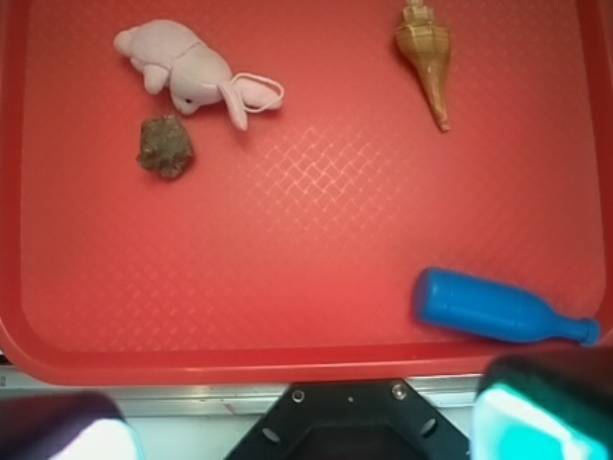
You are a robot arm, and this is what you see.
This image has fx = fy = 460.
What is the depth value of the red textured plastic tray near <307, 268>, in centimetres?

29.0 centimetres.

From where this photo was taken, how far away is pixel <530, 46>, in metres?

I'd say 0.310 metres.

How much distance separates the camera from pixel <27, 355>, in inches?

The camera is 10.6 inches from pixel <27, 355>.

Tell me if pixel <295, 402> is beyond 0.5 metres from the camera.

No

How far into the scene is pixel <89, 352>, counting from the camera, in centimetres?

Estimated at 28.4 centimetres.

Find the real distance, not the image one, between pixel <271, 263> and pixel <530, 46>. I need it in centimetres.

22.9 centimetres

